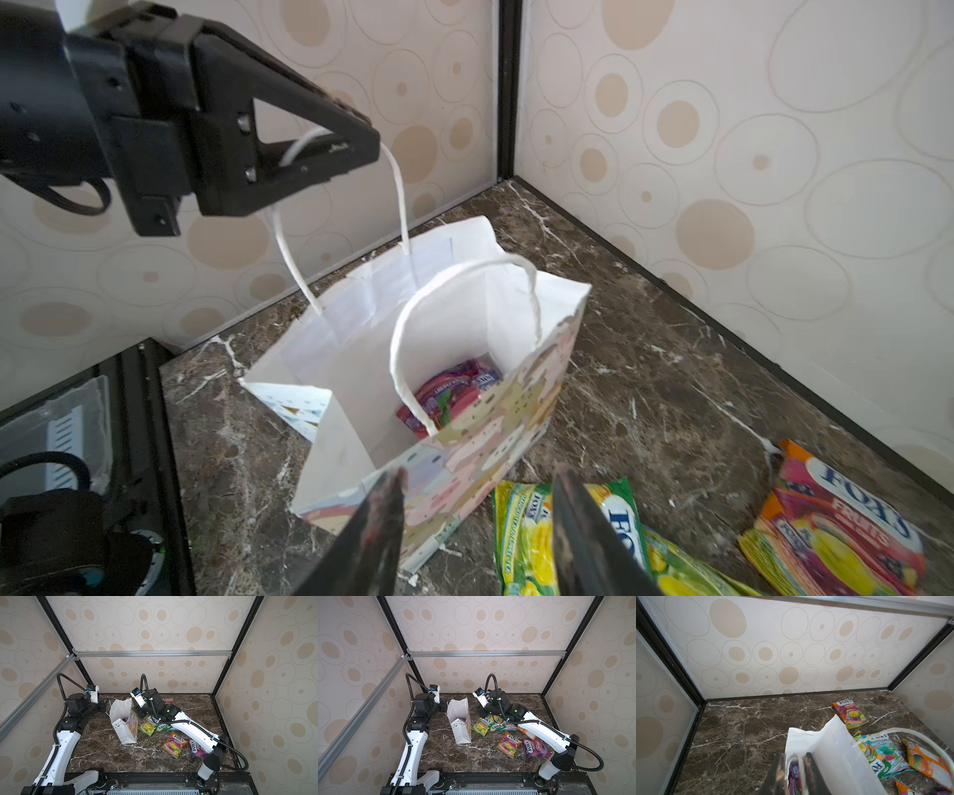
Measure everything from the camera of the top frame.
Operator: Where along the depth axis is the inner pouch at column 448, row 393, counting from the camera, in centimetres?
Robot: 39.0 centimetres
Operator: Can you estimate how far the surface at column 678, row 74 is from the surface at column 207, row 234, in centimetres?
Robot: 69.2 centimetres
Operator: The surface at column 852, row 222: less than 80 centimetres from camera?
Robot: Yes
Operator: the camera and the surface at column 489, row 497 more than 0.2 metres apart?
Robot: Yes
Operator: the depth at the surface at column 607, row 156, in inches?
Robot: 22.5 inches
